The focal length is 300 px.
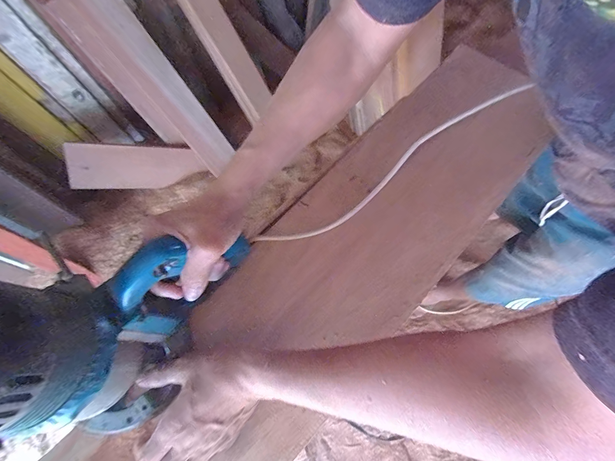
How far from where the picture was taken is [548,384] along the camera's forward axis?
169 mm

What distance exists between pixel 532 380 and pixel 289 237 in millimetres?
288

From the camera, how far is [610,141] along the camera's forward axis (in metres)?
0.22

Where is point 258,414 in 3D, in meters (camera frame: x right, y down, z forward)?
(-0.055, 0.208, 0.339)

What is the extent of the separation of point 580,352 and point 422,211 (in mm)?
276

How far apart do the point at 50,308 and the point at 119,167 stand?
2.858ft

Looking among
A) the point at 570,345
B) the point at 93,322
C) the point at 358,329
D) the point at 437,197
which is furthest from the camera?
the point at 437,197

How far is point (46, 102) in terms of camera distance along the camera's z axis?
85.6 centimetres

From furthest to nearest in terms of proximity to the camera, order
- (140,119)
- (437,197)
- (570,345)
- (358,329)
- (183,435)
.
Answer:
(140,119) > (437,197) > (358,329) > (183,435) > (570,345)

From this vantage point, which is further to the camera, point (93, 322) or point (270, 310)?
point (270, 310)

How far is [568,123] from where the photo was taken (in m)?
0.24

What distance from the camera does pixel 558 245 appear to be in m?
0.53

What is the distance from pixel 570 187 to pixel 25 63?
1.24 m

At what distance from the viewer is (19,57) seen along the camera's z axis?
779 mm

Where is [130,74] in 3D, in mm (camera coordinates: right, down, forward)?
(-510, -448, 863)

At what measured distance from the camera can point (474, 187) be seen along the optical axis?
423 mm

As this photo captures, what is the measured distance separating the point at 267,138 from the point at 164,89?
2.637 ft

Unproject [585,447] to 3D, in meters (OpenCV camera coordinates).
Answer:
(0.143, 0.112, 0.154)

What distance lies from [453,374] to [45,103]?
1.17 metres

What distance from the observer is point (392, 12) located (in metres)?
0.28

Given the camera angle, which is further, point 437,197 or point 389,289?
point 437,197

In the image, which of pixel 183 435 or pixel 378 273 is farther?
pixel 378 273

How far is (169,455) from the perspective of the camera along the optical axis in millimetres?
290
